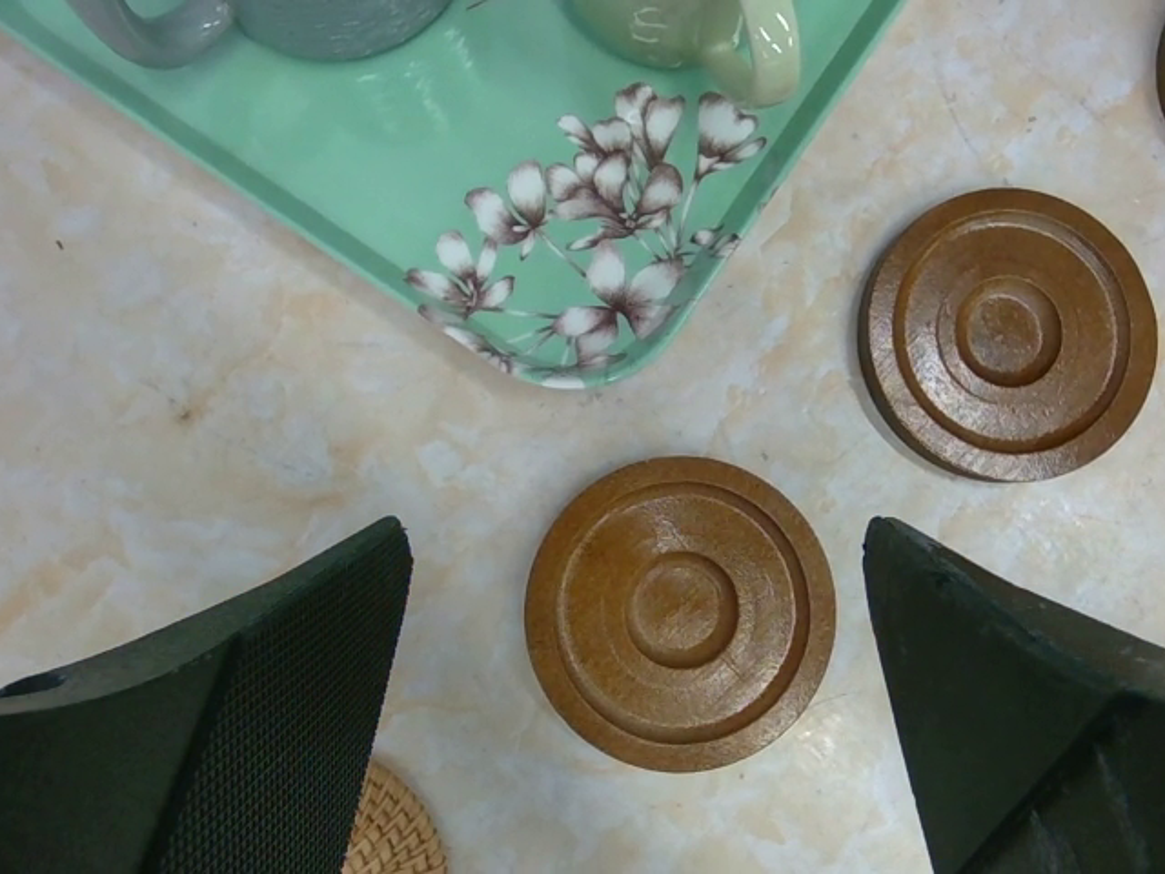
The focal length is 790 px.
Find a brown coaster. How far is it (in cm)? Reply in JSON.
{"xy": [678, 592], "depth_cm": 28.0}
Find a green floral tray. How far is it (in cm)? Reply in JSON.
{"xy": [528, 177], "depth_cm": 29.2}
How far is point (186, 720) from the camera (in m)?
0.074
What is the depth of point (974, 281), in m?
0.291
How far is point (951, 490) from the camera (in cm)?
29.2
